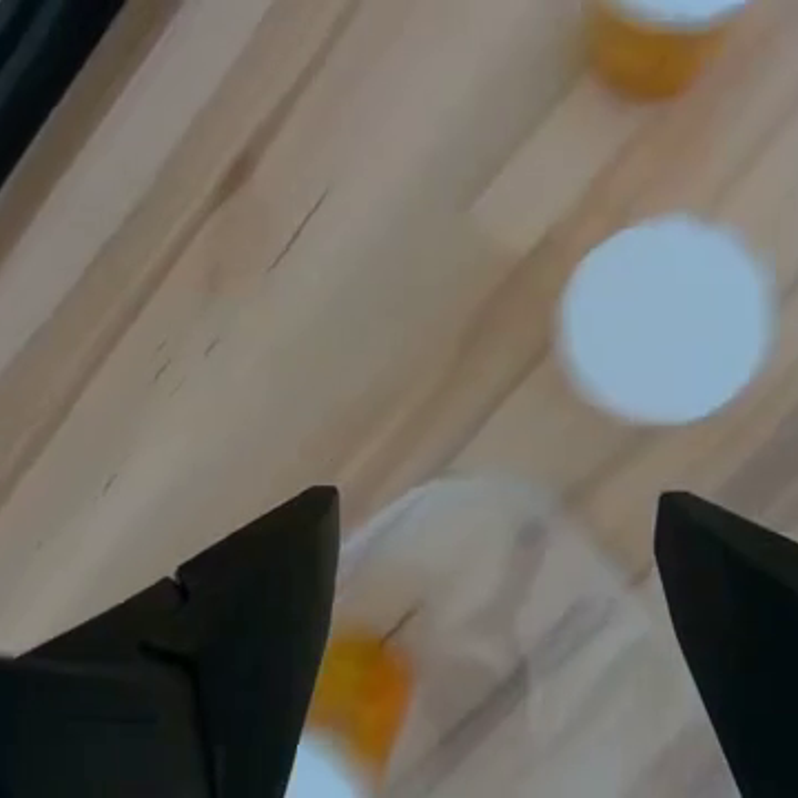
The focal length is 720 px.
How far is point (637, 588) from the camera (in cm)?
22.5
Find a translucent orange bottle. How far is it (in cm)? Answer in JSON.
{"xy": [657, 36], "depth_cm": 16.2}
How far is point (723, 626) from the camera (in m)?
0.09
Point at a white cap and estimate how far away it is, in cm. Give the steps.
Location: (668, 300)
Edges: (587, 399), (743, 244)
Apparent size = √((743 − 587)² + (399 − 244)²) = 220 px
True size ≈ 4.6 cm
Depth = focal length × true size / apparent size = 720 × 4.6 / 220 = 15.1 cm
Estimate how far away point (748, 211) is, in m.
0.21
